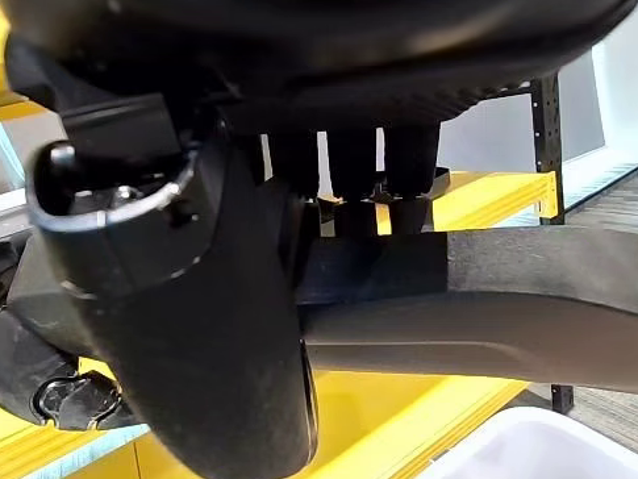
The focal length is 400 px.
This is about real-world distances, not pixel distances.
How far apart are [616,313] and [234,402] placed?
0.239 feet

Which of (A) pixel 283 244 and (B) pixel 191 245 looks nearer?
(B) pixel 191 245

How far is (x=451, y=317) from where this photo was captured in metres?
0.083

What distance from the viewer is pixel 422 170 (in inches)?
4.05

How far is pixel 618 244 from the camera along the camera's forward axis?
0.086 metres

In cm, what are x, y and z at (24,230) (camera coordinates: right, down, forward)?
(-15.3, -0.5, 20.2)

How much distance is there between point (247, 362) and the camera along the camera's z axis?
6.9 centimetres

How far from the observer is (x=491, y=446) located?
0.411 m

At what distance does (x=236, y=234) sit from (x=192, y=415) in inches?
1.39

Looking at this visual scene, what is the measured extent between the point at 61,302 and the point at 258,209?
137 mm

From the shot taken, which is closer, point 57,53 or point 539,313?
point 57,53

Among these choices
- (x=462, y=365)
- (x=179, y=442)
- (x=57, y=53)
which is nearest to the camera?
(x=57, y=53)

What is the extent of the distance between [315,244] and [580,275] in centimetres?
5.5

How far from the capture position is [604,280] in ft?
0.261

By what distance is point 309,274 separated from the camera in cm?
8.8

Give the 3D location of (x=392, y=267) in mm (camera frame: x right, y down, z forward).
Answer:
(16, 6, 86)

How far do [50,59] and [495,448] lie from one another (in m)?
0.479

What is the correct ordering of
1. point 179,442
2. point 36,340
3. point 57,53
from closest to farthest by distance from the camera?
point 57,53 → point 179,442 → point 36,340

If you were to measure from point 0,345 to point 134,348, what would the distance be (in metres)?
0.169

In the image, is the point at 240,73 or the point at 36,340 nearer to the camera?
the point at 240,73

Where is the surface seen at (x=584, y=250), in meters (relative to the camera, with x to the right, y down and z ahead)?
(0.055, 0.002, 0.084)

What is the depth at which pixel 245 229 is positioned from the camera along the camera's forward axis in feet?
0.205

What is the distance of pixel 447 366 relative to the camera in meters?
0.098
